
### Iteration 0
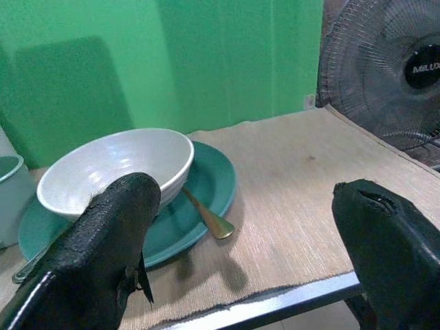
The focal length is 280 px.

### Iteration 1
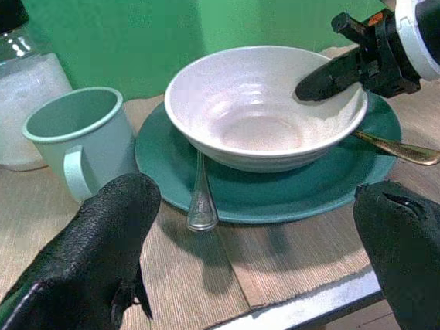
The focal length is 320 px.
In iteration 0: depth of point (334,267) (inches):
9.3
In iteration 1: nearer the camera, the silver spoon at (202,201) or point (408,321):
point (408,321)
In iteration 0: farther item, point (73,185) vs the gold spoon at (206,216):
point (73,185)
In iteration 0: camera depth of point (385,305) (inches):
2.8
